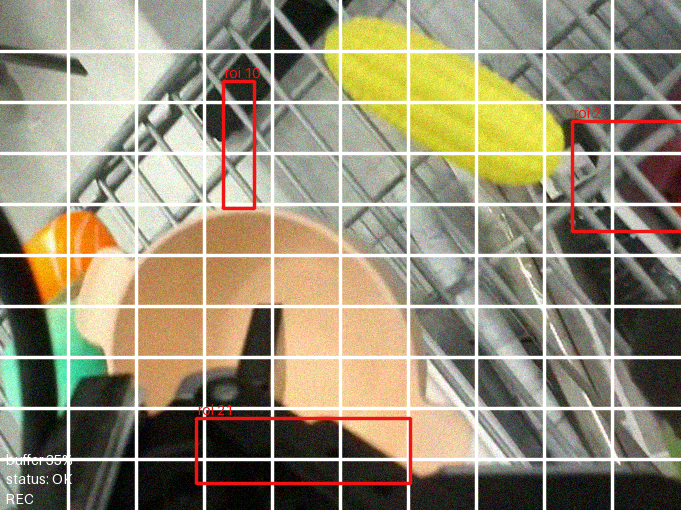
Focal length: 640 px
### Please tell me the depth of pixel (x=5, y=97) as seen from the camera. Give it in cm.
128.7

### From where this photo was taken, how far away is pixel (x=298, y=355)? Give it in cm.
25.9

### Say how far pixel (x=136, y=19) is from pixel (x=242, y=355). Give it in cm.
113.8

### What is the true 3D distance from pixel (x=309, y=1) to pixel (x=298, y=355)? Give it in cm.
79.3

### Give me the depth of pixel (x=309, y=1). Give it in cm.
93.9

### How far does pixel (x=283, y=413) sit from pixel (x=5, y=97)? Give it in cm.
138.9

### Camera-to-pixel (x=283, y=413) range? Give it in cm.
10.6

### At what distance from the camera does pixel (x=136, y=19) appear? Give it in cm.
113.0

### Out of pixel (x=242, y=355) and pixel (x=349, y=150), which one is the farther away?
pixel (x=349, y=150)

